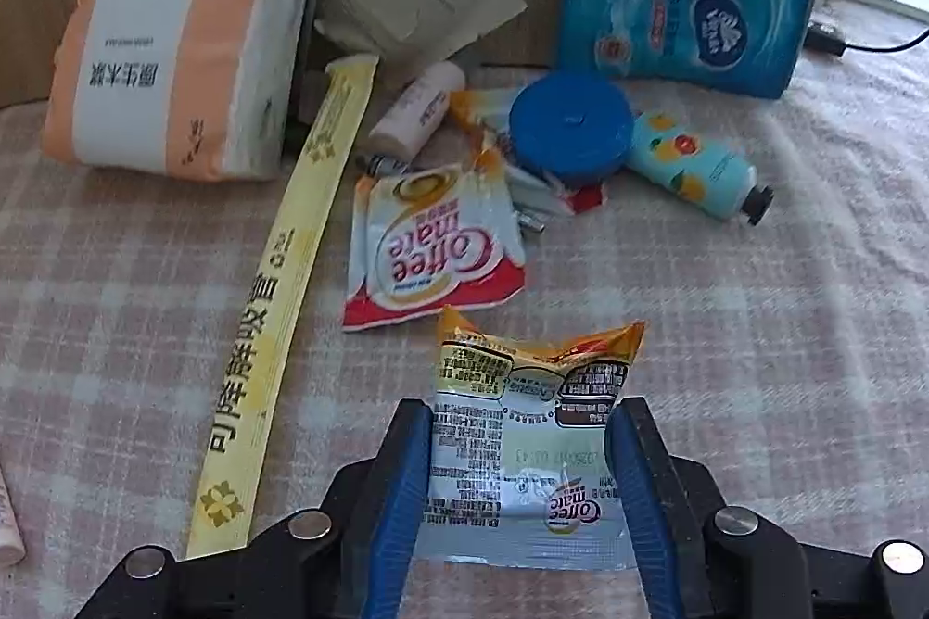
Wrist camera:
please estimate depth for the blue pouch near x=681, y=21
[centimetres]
Roughly 23.8 centimetres from the viewpoint.
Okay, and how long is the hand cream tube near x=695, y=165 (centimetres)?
It comes to about 6.2 centimetres.
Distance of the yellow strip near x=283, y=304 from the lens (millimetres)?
It's 169 millimetres away.
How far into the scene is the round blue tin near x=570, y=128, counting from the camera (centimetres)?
That's 21.5 centimetres.
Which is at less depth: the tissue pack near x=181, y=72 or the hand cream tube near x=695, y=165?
Looks like the tissue pack.
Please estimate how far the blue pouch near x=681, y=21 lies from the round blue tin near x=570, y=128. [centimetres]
Roughly 8.3 centimetres in a straight line.
